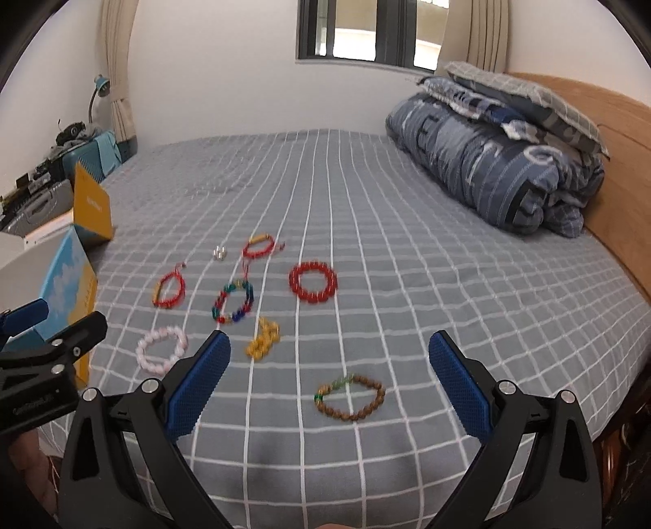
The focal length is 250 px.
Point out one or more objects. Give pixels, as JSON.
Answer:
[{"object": "wooden bracelet", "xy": [349, 397]}]

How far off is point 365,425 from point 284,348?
0.12 m

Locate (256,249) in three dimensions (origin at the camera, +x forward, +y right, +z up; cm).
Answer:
(41.4, -13.1, 2.7)

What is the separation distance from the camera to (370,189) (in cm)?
70.2

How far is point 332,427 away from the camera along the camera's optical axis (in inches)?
7.56

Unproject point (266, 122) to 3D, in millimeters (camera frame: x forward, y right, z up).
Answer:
(1068, -327, 707)

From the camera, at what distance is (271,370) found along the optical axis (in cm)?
23.9

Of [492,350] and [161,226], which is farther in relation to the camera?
[161,226]

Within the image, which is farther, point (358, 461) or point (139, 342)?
point (139, 342)

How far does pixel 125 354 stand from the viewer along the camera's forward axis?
0.22m

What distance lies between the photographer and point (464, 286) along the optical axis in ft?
1.14

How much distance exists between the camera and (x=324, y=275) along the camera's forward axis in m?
0.36

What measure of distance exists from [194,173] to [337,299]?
820 mm

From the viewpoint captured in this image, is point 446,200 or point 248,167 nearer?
point 446,200

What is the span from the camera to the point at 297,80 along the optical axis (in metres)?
0.95

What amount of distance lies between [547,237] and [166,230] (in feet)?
3.14

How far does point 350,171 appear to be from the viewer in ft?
2.72

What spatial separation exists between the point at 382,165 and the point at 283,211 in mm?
515
